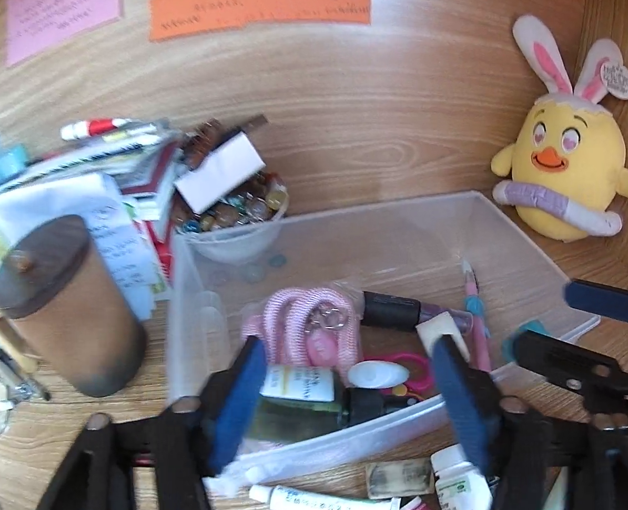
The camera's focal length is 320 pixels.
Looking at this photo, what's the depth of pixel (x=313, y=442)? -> 11.5 cm
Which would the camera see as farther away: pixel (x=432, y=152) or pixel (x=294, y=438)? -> Pixel (x=432, y=152)
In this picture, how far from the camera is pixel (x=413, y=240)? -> 27.9 cm
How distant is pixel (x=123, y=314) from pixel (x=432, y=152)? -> 36.5 cm
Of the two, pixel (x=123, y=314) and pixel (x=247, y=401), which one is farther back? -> Pixel (x=123, y=314)
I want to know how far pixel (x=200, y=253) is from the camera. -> 23.3 cm
